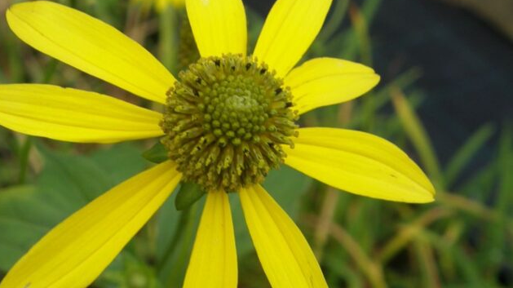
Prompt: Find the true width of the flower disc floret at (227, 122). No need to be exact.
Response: The real width of the flower disc floret at (227, 122) is roughly 2 cm.

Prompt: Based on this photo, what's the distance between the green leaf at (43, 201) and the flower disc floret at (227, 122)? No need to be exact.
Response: Measured point to point, the green leaf at (43, 201) and the flower disc floret at (227, 122) are 5 cm apart.

